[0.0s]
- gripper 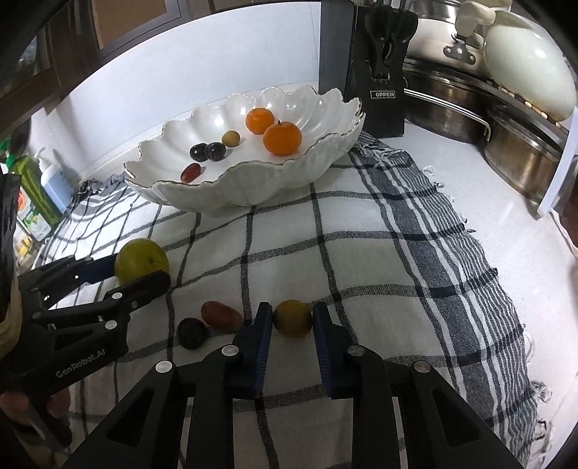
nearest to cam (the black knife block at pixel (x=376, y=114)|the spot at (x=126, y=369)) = spot at (x=126, y=369)
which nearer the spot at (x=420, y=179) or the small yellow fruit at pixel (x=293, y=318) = small yellow fruit at pixel (x=293, y=318)
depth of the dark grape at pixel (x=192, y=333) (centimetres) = 12.6
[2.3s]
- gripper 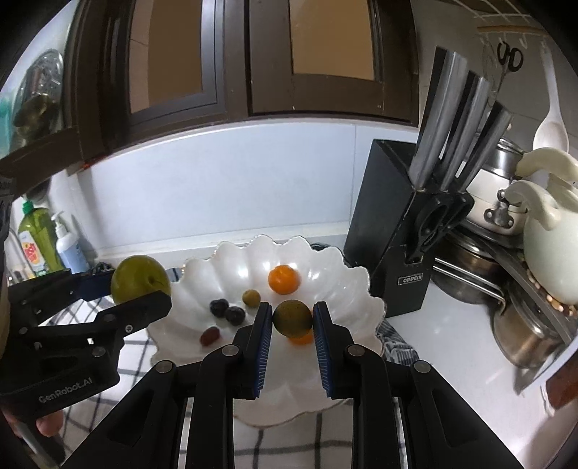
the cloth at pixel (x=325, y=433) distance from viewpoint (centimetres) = 17.0
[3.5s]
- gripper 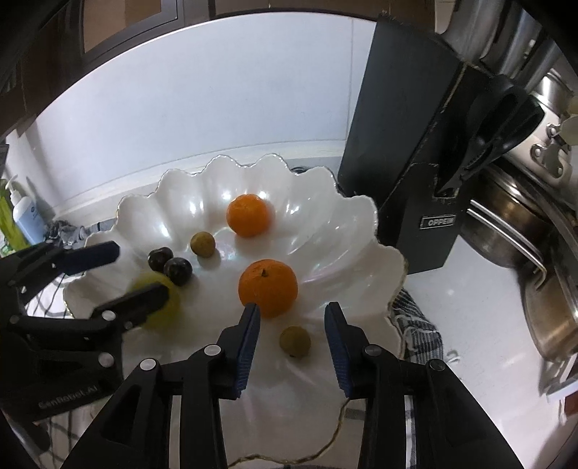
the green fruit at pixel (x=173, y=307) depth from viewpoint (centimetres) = 15.6
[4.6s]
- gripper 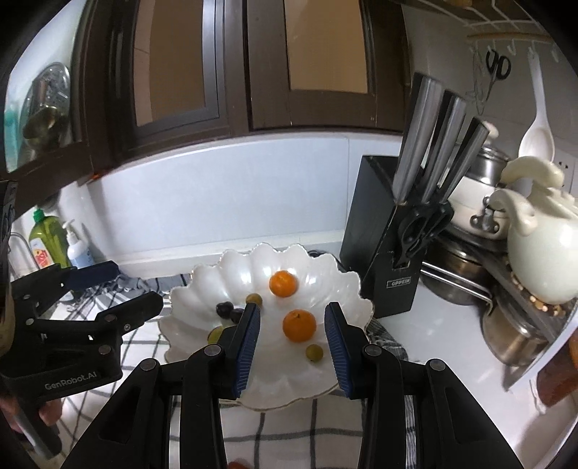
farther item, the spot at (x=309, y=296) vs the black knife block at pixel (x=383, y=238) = spot at (x=309, y=296)
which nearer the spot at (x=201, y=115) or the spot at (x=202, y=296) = spot at (x=202, y=296)
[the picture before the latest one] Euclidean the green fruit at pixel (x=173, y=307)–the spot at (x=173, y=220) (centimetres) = 11.9
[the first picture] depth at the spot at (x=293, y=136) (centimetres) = 23.4
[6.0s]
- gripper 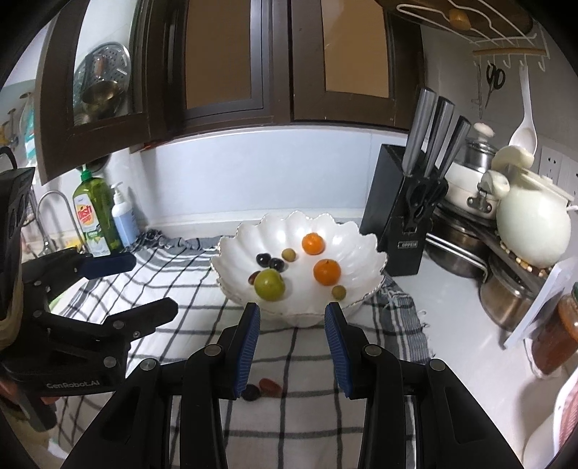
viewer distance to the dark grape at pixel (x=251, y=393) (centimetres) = 21.1
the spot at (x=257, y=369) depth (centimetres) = 24.8
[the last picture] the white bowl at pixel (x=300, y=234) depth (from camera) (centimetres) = 47.2
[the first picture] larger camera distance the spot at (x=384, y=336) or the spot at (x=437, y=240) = spot at (x=437, y=240)
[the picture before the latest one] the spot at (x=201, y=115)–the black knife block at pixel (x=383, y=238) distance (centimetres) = 46.8
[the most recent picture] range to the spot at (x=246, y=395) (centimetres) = 20.9
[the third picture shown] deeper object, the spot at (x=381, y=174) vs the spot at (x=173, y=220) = spot at (x=173, y=220)
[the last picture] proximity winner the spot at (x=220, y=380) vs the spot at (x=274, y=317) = spot at (x=220, y=380)
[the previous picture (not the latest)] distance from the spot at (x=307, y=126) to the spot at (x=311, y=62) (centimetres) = 14.7
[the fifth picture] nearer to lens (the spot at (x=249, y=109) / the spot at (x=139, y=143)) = spot at (x=139, y=143)
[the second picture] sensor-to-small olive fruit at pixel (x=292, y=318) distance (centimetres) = 11.6
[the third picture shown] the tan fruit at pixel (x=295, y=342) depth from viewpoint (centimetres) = 14.7
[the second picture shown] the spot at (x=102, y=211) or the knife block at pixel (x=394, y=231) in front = knife block at pixel (x=394, y=231)
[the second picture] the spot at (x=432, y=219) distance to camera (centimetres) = 19.1
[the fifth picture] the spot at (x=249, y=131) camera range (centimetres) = 42.5
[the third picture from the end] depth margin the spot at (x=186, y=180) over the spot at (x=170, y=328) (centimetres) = 6.2
